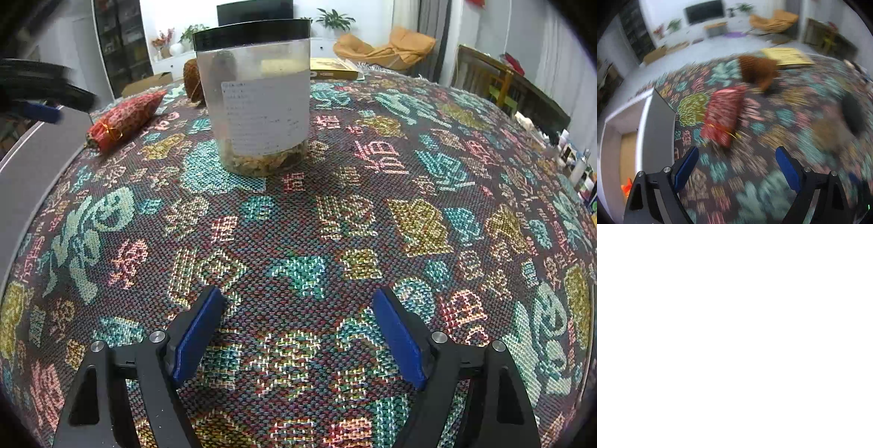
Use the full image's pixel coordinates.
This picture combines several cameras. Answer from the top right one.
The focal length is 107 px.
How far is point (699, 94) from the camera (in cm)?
28.6
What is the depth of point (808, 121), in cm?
22.4
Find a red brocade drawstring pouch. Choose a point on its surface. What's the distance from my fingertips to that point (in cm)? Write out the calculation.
Where the fingertips would meet: at (736, 146), depth: about 13.1 cm
Red brocade drawstring pouch: at (723, 116), depth: about 19.0 cm
Ahead = object depth - fingertip depth = 19.0 - 13.1 = 5.9 cm
Right of the fingertips: about -2.2 cm
Down from the fingertips: about -3.8 cm
Distance = sqrt(ahead^2 + right^2 + down^2) = sqrt(5.9^2 + (-2.2)^2 + (-3.8)^2) = 7.4 cm
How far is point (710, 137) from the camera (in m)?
0.180
